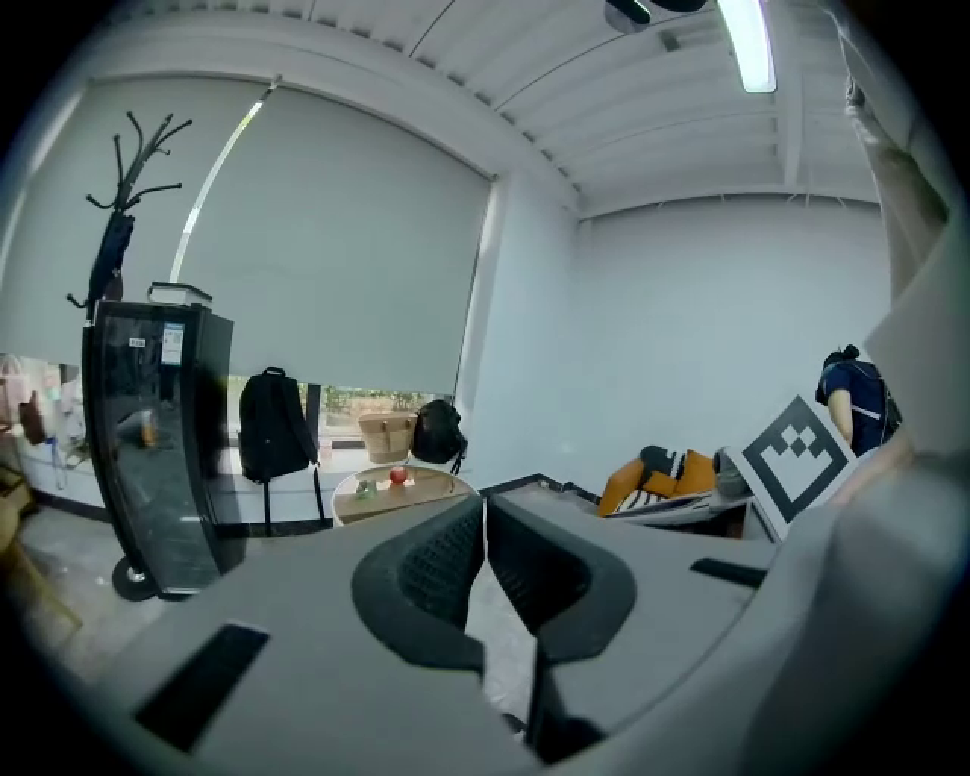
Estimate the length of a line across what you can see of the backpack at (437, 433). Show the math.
Real size ≈ 31.1 cm
Edges: (416, 429), (465, 440)
Apparent size = √((465 − 416)² + (440 − 429)²) = 50 px
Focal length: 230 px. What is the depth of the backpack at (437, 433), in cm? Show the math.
Depth = focal length × real size ÷ apparent size = 230 × 31.1 ÷ 50 = 143.1 cm
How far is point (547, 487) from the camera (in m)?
2.125
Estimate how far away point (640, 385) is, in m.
1.706
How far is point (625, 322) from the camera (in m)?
1.820
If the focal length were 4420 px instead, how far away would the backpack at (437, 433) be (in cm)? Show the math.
Depth = focal length × real size ÷ apparent size = 4420 × 31.1 ÷ 50 = 2749.2 cm
